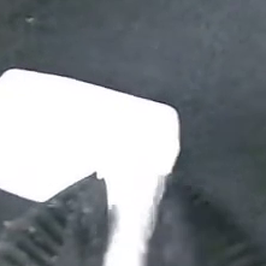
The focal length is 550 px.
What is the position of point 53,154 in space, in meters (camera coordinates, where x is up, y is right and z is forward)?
(-0.006, -0.021, 0.142)

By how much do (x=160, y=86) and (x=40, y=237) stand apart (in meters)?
0.060

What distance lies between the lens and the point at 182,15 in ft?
0.458

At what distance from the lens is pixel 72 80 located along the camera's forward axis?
0.149 meters

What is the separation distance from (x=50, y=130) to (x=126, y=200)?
0.093 feet

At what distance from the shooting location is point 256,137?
15.3 centimetres

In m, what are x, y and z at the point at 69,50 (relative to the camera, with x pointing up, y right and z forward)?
(0.022, -0.017, 0.146)

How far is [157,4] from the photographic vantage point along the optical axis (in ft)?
0.455

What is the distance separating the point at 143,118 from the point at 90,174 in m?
0.019

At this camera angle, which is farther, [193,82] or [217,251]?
[193,82]

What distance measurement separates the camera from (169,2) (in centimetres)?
13.8

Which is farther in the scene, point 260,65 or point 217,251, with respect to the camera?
point 260,65

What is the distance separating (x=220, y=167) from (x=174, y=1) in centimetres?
5.1

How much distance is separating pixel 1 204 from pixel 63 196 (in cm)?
5.6

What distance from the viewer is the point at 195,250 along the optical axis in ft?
0.335

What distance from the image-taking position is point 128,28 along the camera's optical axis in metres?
0.142

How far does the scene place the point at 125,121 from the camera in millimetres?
138

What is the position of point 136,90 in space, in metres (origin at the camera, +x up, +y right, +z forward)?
(0.012, 0.001, 0.150)

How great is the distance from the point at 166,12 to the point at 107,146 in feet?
0.123

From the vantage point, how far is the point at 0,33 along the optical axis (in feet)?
0.477
